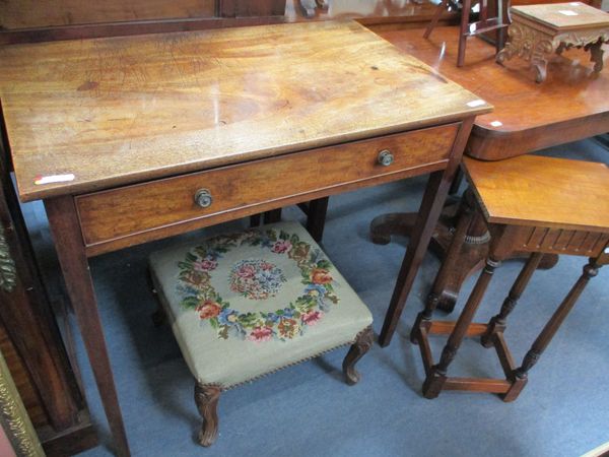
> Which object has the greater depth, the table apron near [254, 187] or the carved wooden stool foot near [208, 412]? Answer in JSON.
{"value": "carved wooden stool foot"}
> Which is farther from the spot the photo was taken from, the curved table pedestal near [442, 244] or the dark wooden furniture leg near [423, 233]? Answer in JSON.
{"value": "curved table pedestal"}
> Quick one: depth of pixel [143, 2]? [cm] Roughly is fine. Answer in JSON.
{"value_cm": 162}
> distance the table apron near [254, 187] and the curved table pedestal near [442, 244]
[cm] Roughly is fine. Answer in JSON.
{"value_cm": 106}
